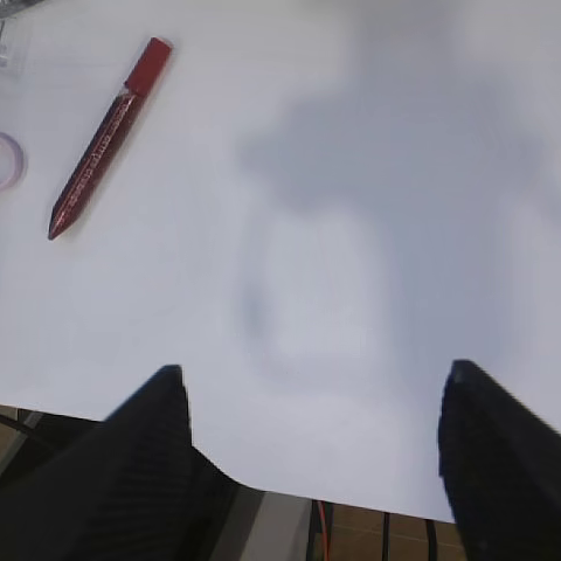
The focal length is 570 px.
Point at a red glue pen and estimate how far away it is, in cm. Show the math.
Pixel: (105, 140)
Edge pixels: (51, 238), (163, 41)
Apparent span = √((163 - 51)² + (238 - 41)²) = 227 px
Real span ≈ 12.9 cm
Depth = focal length · real span / apparent span = 570 · 12.9 / 227 = 32.4 cm
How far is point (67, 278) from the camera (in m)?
0.343
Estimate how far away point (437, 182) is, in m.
0.325
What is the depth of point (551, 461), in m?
0.081
